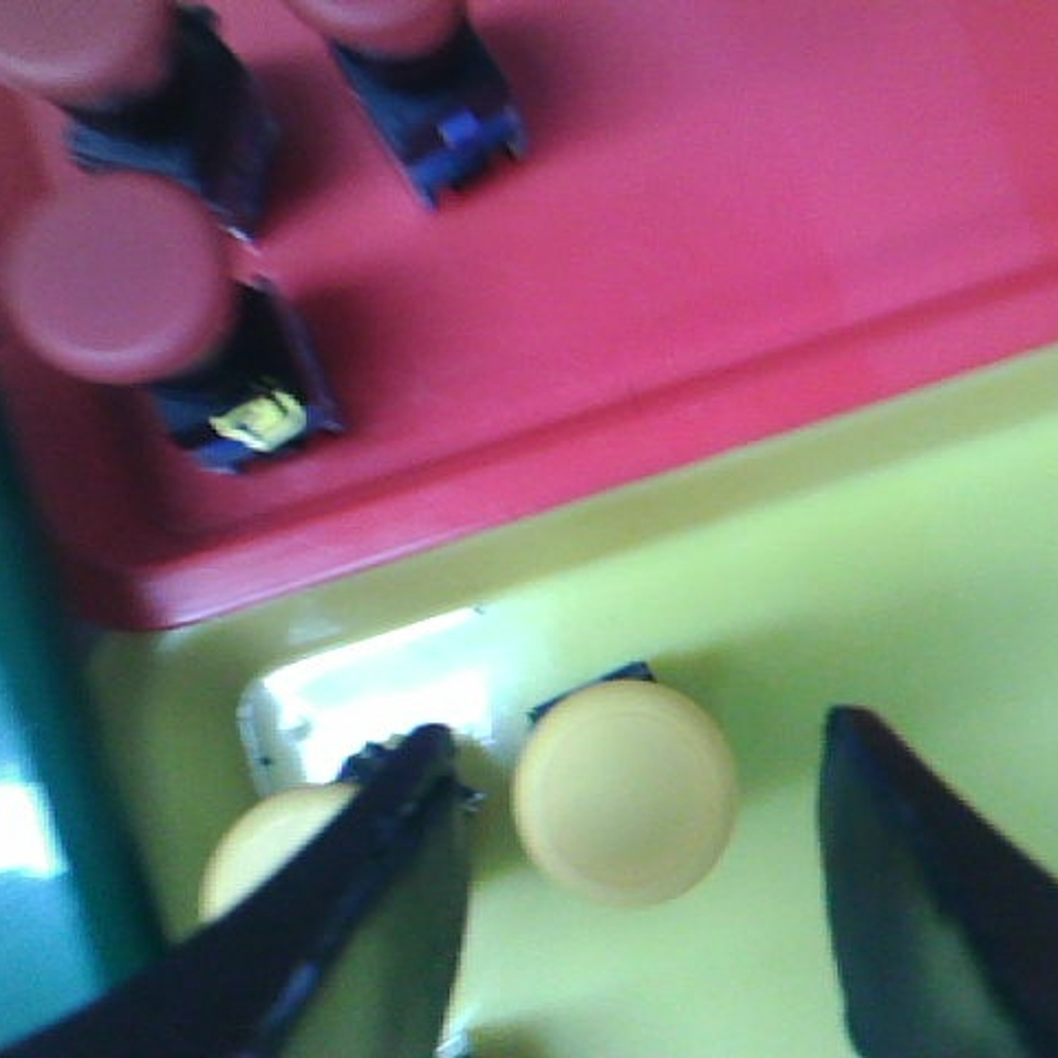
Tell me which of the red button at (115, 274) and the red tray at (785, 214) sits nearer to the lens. Looks like the red button.
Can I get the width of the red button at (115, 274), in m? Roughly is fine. Somewhere near 0.04 meters.
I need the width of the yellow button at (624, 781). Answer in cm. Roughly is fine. Just about 4 centimeters.
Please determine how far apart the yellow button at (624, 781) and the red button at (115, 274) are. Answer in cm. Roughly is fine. roughly 12 centimeters
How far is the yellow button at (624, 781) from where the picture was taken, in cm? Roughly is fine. I'd estimate 19 centimeters.
